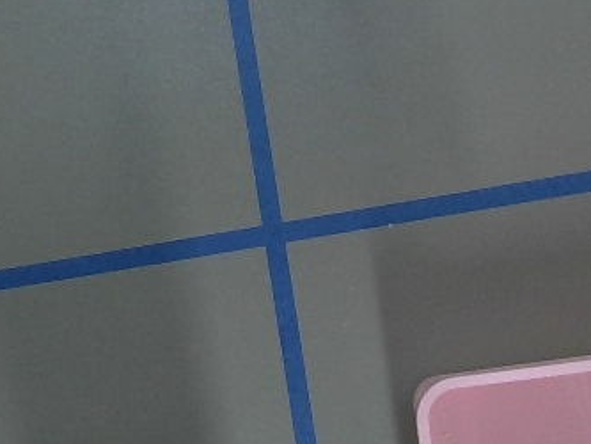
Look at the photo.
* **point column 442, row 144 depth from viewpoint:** 0.410 metres
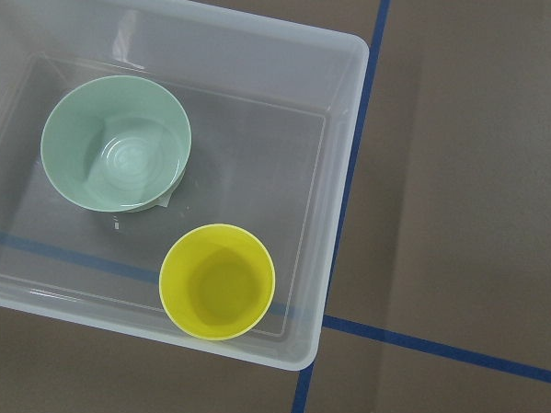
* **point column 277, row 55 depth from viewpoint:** 0.353 metres
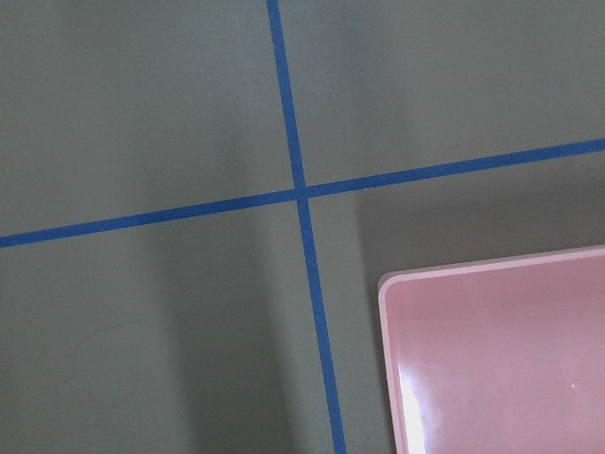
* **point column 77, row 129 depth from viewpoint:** 0.401 metres
